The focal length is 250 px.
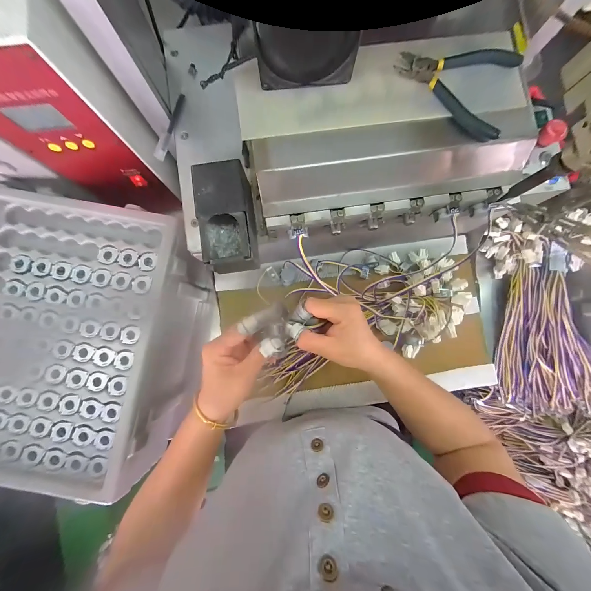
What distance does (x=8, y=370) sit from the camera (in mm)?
350

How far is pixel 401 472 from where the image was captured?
0.214 m

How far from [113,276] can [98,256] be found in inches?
1.52

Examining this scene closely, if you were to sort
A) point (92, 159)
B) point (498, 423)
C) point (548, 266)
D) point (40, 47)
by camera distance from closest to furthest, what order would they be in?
point (40, 47), point (92, 159), point (548, 266), point (498, 423)

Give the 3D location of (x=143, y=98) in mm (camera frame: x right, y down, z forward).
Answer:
(-182, -236, 298)

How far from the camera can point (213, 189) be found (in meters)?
0.271

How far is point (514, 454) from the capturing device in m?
0.651

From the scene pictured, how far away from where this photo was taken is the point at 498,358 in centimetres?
48.4

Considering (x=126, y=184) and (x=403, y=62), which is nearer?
(x=403, y=62)

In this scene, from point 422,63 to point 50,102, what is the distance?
0.369 meters

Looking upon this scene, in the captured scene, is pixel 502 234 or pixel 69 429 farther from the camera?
pixel 502 234

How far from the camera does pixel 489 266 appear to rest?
502 millimetres

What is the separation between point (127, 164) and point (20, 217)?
0.197 meters

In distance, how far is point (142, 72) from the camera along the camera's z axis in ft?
0.920

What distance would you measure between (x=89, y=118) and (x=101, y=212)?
0.142 metres

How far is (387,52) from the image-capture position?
25.3 centimetres

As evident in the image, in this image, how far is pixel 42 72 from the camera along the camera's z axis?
21.7 cm

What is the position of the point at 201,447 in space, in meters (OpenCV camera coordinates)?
(-0.100, 0.162, 0.265)

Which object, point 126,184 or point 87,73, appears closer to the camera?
point 87,73

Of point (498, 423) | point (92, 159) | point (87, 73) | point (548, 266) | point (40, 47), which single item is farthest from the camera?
point (498, 423)

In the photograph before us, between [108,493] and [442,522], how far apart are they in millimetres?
386

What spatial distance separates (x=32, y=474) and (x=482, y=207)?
0.663 m

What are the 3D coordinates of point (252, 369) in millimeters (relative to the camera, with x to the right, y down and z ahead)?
(-43, 73, 247)
